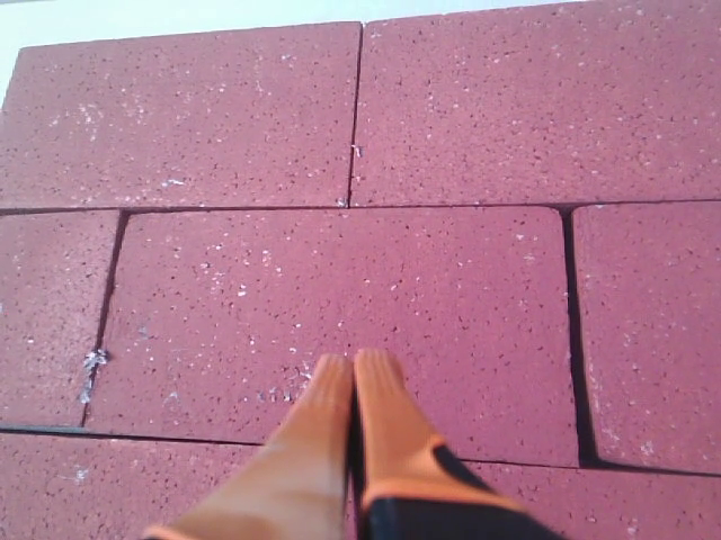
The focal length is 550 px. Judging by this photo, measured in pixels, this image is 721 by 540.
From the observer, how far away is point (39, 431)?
29.1cm

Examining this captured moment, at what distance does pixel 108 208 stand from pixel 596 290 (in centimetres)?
26.7

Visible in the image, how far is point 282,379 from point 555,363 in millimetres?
128

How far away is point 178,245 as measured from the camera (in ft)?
1.01

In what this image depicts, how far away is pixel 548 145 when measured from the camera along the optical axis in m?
0.28

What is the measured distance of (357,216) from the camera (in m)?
0.29

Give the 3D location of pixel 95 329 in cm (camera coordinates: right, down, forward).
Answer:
(-14.2, 4.5, 30.2)

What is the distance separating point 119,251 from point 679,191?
0.952 ft

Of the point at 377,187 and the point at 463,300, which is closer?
the point at 463,300

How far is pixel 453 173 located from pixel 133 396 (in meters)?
0.20

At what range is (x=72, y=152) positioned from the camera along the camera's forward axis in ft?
1.13

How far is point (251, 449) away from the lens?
26.4cm

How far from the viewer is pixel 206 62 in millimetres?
344

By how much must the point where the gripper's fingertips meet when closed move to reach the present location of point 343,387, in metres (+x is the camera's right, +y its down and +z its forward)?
(-0.002, -0.007, -0.023)

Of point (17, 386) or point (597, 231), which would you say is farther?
point (17, 386)

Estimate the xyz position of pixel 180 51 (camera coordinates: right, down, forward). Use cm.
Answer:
(-11.2, -12.3, 35.1)

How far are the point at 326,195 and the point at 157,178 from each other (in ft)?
0.34

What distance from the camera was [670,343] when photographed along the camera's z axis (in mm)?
240

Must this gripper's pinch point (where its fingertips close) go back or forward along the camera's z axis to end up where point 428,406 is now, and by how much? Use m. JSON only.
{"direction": "forward", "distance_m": 0.134}

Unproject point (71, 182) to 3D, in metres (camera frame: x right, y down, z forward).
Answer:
(-0.173, -0.039, 0.336)

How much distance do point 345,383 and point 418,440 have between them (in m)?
0.02

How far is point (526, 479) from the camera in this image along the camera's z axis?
0.24 meters

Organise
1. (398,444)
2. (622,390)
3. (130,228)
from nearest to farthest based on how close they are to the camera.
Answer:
(398,444) → (622,390) → (130,228)

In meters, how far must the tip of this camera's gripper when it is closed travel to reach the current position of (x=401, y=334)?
0.15

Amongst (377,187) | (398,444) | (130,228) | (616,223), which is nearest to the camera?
(398,444)

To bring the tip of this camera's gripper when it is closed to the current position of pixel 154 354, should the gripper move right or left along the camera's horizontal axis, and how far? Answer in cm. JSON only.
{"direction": "left", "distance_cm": 10.5}
